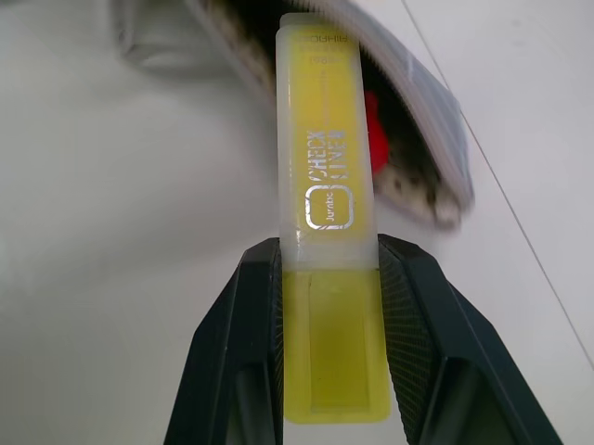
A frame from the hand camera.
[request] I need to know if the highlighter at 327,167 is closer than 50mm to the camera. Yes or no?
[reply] no
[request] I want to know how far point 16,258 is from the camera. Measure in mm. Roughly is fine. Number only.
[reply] 129
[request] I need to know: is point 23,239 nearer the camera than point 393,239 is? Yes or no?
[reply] no
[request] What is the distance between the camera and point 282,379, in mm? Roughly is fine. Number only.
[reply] 73
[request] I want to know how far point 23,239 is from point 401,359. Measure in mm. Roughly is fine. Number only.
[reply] 135
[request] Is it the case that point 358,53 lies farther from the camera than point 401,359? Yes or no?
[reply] yes
